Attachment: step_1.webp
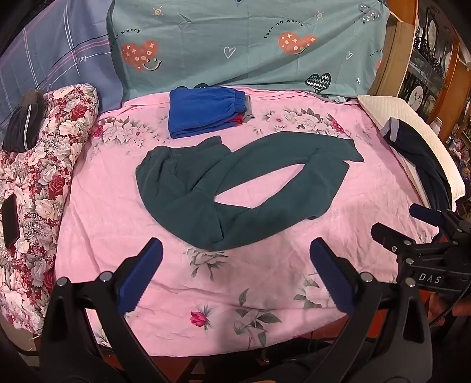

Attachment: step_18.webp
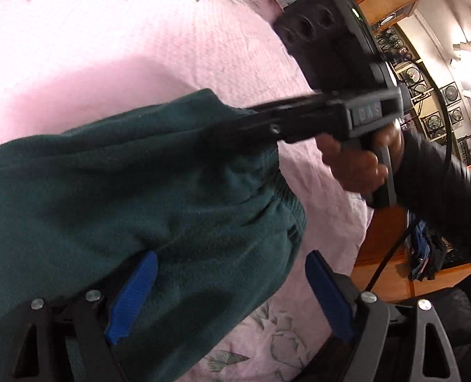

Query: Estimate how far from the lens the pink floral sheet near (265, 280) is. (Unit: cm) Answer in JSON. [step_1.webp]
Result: {"value_cm": 27.0}
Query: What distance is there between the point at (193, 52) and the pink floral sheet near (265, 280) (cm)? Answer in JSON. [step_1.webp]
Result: {"value_cm": 71.2}
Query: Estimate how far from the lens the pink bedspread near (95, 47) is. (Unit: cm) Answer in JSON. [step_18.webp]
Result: {"value_cm": 13.5}
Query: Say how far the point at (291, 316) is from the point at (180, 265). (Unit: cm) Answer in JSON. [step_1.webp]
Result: {"value_cm": 20.6}
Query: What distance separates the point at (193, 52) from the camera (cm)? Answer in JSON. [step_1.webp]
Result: {"value_cm": 50.4}
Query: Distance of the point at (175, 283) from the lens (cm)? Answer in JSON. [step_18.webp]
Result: {"value_cm": 13.1}
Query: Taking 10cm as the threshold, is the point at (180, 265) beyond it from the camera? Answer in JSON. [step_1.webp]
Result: {"value": true}
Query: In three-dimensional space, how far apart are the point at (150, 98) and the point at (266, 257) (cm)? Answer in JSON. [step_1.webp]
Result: {"value_cm": 66.8}
